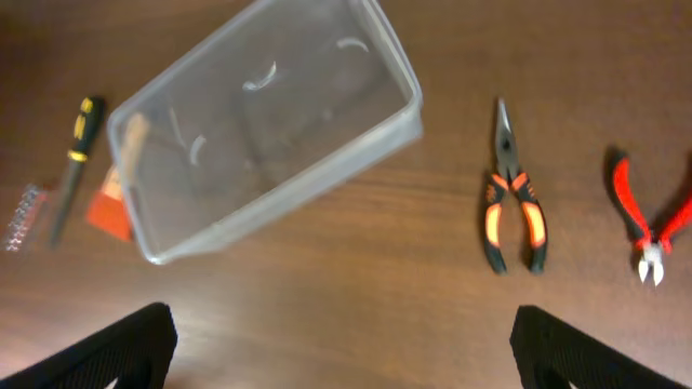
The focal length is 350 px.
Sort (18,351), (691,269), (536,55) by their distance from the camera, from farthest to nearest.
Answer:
(18,351), (536,55), (691,269)

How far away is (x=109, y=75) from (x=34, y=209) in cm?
25.8

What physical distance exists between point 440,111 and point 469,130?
0.121 ft

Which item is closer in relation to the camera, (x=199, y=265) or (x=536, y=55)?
(x=536, y=55)

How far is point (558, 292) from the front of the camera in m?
0.314

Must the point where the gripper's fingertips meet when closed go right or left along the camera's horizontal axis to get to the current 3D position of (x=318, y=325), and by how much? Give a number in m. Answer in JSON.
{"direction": "left", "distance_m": 0.027}

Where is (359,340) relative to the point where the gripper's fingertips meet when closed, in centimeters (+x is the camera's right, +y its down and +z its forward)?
(1.8, 12.0, 27.4)

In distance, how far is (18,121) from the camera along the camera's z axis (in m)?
0.628

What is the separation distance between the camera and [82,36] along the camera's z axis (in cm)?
60.0

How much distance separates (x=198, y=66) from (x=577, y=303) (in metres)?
0.443

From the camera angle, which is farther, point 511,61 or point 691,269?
point 511,61

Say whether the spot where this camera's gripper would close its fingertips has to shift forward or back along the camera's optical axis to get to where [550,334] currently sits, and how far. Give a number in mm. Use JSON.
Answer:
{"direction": "back", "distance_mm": 17}

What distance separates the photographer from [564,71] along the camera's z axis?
13.29 inches

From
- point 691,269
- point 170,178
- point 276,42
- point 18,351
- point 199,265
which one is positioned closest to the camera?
point 691,269

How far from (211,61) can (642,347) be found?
1.601 feet

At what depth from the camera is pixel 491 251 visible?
0.325 meters

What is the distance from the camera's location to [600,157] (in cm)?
31.8

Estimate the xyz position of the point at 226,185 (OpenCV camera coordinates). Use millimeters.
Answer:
(-150, -11, 454)

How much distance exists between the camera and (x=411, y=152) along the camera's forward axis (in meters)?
0.378

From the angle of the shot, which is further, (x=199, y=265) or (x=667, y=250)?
(x=199, y=265)

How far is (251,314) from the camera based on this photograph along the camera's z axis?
41.7 cm

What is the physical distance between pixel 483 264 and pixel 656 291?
0.445 feet

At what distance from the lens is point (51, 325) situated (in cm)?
52.8

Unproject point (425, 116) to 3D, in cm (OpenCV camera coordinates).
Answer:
(8.9, -8.4, 37.8)

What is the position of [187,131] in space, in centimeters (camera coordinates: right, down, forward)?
(-21.6, -8.7, 48.7)

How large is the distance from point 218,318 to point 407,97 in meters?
0.344

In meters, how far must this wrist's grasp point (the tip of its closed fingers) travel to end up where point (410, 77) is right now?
0.238
